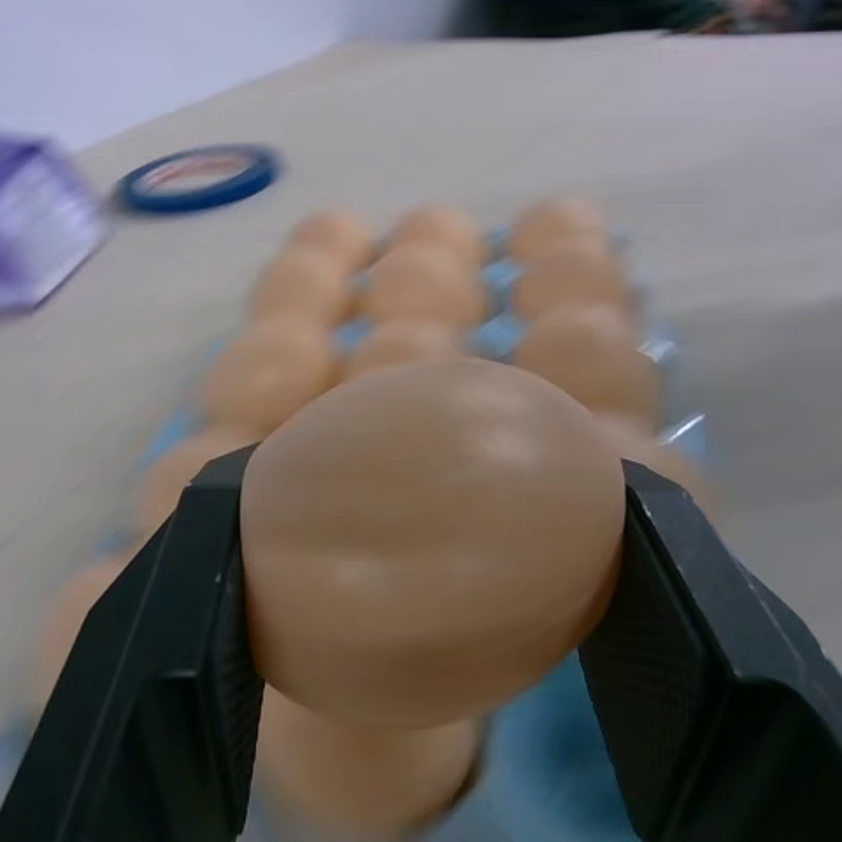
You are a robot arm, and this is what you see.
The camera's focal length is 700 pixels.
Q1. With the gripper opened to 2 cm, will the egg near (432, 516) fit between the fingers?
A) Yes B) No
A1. B

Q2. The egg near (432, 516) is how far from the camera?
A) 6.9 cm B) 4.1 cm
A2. A

